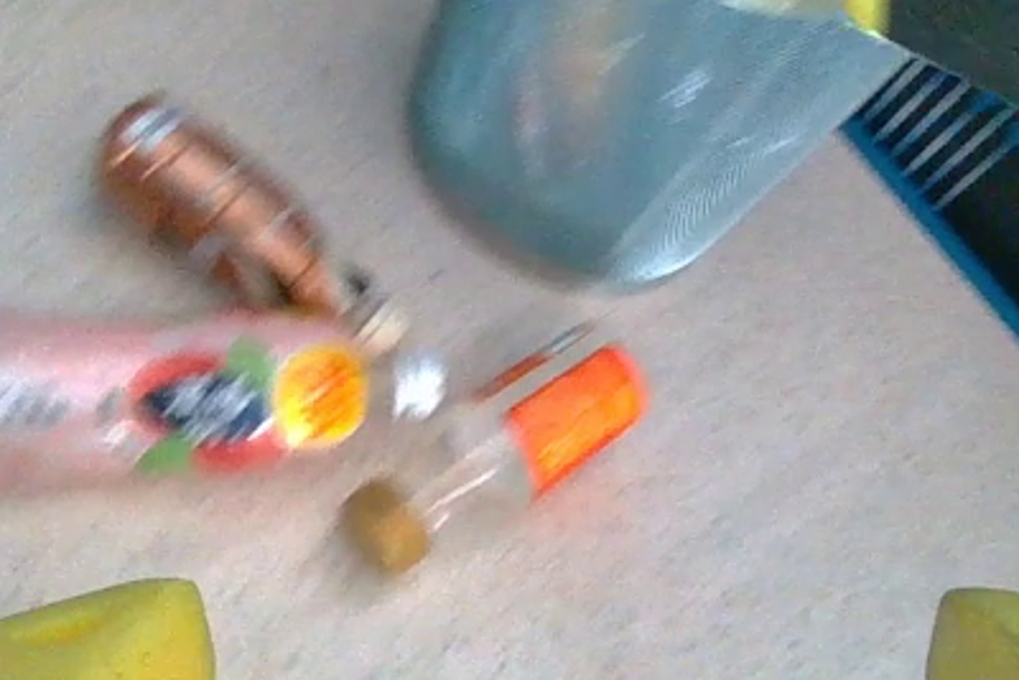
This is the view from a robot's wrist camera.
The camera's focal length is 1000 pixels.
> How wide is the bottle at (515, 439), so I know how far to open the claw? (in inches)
2.2 in
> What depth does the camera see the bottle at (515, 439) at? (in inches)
17.4 in
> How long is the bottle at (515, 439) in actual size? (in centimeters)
15.4 cm
